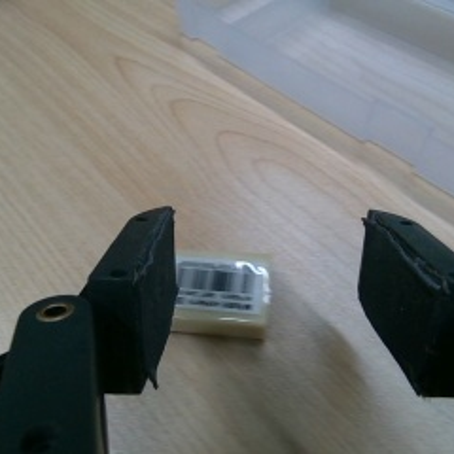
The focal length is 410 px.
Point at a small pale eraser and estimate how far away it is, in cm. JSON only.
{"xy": [224, 279], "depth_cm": 12.0}
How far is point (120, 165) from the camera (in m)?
0.160
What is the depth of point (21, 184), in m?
0.157
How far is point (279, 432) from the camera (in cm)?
10.5
